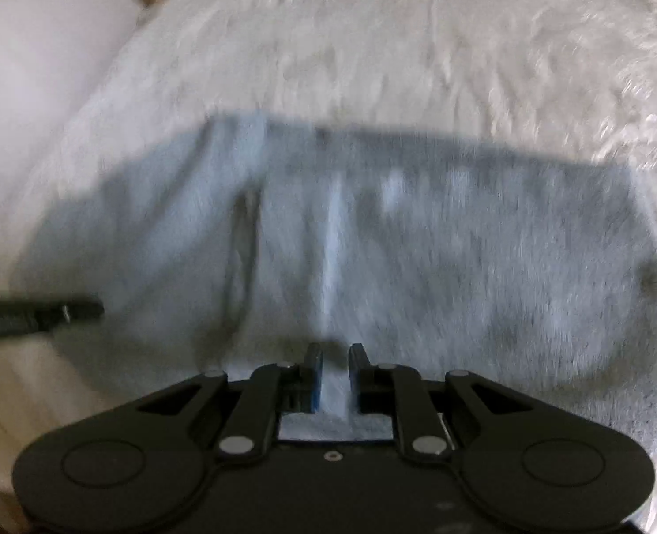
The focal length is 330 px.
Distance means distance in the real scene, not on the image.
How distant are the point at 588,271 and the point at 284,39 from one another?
0.432 m

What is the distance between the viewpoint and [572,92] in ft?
0.686

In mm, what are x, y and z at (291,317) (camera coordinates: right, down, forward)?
(-24, 32, 206)

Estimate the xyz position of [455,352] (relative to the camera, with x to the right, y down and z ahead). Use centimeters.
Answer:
(7.1, 4.7, 16.9)

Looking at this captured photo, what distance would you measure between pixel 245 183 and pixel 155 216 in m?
0.096

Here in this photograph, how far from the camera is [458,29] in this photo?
0.279 metres

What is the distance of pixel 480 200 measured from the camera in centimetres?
19.0

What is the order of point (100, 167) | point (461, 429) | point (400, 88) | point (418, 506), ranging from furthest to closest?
point (100, 167)
point (400, 88)
point (461, 429)
point (418, 506)

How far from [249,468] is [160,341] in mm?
223

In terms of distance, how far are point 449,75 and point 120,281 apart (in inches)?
14.29

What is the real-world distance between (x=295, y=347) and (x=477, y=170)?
16.4cm

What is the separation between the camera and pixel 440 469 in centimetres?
4.9

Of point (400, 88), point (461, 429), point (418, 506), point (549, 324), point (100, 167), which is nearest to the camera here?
point (418, 506)

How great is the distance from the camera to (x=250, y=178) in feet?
0.848

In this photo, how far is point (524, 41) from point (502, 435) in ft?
1.262

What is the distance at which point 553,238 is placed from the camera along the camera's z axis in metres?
0.171

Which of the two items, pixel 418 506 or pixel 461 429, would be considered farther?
pixel 461 429

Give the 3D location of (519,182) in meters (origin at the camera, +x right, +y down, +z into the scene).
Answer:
(0.125, -0.057, 0.185)

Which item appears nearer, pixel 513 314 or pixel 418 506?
pixel 418 506

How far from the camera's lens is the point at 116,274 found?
0.879ft

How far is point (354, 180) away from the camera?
223 millimetres

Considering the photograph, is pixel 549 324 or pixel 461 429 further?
pixel 549 324

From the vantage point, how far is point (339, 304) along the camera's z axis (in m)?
0.201
